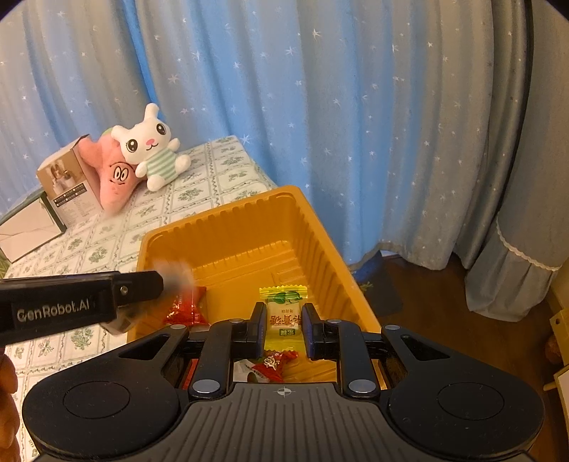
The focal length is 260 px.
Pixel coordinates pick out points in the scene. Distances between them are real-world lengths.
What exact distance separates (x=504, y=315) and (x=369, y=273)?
70.9cm

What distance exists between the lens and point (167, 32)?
1.541 feet

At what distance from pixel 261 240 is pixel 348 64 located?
58.9cm

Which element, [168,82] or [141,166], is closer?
[141,166]

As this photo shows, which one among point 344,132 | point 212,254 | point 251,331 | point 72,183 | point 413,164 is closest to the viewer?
point 251,331

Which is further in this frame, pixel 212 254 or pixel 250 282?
pixel 212 254

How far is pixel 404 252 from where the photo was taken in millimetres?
1179

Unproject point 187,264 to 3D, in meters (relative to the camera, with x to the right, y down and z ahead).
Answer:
(-0.130, 0.025, 0.346)

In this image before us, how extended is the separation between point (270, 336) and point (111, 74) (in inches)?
30.67

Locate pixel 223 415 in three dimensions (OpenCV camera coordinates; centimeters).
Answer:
(-1.3, 3.5, 4.7)

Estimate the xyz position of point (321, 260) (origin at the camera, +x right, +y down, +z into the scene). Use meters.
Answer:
(0.037, 0.014, 0.257)

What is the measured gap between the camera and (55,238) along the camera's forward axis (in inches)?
20.08

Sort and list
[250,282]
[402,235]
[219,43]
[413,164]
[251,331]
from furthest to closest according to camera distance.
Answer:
1. [402,235]
2. [413,164]
3. [219,43]
4. [250,282]
5. [251,331]

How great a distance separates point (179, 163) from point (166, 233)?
0.286 metres

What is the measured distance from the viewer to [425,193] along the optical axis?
3.059 ft

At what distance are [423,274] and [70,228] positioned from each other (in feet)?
4.541

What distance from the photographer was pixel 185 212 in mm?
453

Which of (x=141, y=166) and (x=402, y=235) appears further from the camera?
(x=402, y=235)

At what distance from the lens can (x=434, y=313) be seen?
1.006m

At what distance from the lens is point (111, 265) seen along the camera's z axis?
1.272 ft

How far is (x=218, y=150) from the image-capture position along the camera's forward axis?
646mm

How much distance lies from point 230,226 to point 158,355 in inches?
10.89

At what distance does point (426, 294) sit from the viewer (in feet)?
3.544
